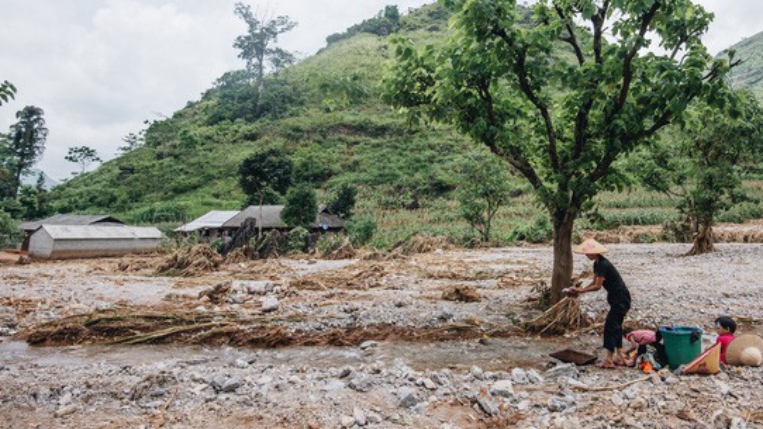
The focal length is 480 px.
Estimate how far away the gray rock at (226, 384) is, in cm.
582.8
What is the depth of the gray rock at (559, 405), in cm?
519.3
